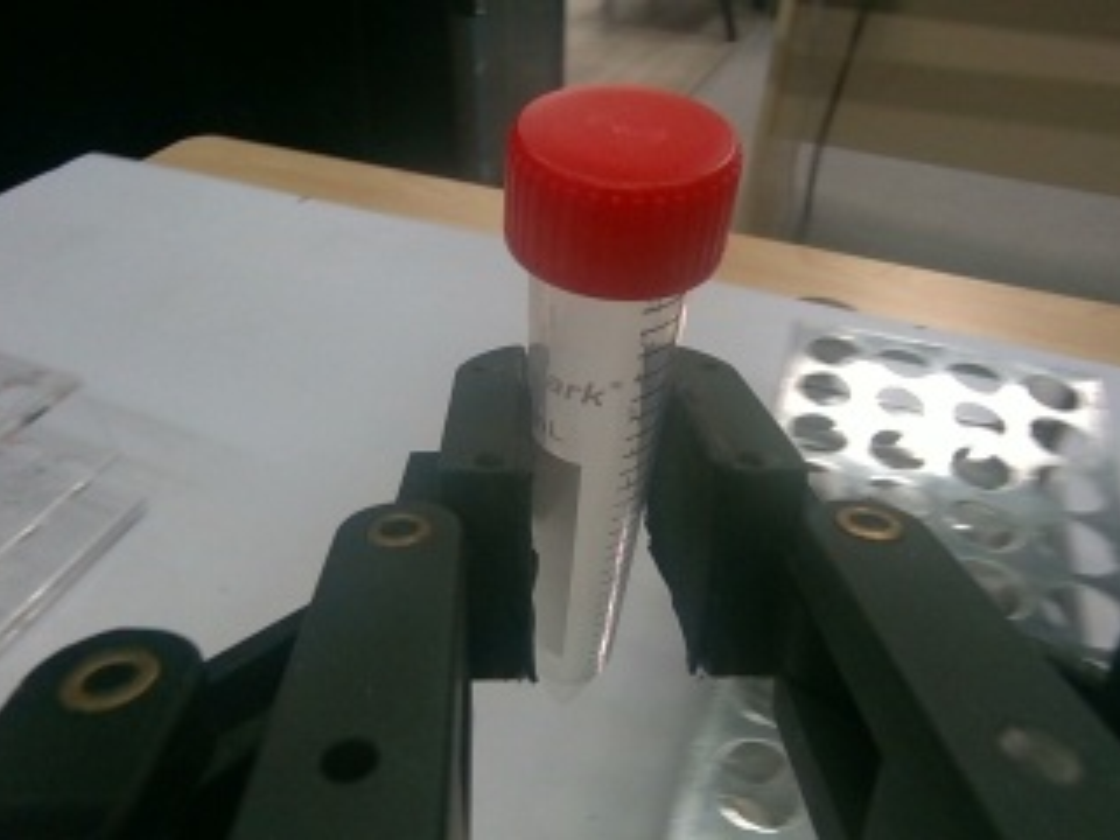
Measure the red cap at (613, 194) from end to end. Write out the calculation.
Real span ≈ 1.9 cm
Endpoints: (505, 194), (733, 194)
Span in the image = 733 - 505 = 228 px
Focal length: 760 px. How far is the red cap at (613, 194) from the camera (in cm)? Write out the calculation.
Distance from the camera = focal length · real span / span in the image = 760 · 1.9 / 228 = 6.3 cm
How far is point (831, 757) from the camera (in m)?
0.070
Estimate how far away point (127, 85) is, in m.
1.020
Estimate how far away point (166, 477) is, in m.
0.328
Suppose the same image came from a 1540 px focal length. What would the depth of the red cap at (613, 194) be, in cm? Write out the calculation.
Distance from the camera = focal length · real span / span in the image = 1540 · 1.9 / 228 = 12.8 cm
